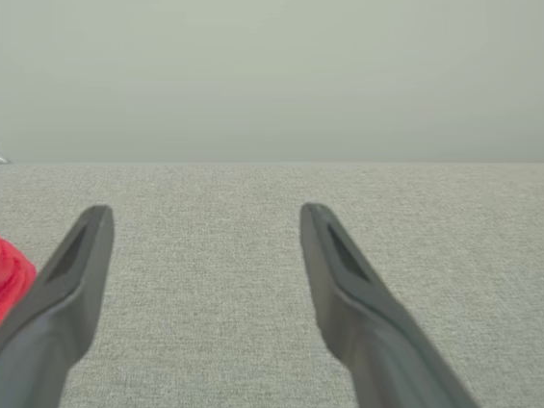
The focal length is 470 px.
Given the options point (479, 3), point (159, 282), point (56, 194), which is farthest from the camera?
point (479, 3)

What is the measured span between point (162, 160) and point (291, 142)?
19.7 cm

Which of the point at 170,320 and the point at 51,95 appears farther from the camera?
the point at 51,95

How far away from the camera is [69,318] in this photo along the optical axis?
0.074 meters

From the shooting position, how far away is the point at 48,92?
635 mm

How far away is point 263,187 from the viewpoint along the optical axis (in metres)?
0.419

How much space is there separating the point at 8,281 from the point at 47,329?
0.203 meters

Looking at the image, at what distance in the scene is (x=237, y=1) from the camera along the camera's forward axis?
0.596 metres

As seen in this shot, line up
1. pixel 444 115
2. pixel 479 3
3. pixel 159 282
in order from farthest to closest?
pixel 444 115 > pixel 479 3 > pixel 159 282

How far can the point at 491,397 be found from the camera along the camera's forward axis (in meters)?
0.255

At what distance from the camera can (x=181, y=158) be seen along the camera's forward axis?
27.88 inches

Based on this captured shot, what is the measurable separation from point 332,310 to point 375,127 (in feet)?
2.149

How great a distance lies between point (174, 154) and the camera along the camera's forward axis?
0.705m

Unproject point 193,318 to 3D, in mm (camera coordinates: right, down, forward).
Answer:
(-46, 67, 274)

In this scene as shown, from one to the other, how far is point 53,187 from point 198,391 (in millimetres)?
250

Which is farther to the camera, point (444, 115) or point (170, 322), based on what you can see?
point (444, 115)

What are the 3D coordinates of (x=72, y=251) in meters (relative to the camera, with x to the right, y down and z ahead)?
(-0.038, 0.009, 0.085)

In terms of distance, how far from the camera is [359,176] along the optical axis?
0.455 meters

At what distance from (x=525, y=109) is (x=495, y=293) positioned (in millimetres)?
495

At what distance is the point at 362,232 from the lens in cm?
36.2

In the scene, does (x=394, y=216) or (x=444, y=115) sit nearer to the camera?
(x=394, y=216)

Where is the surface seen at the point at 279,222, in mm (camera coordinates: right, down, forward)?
(5, 14, 364)

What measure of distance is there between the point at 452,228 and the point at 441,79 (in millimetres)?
372
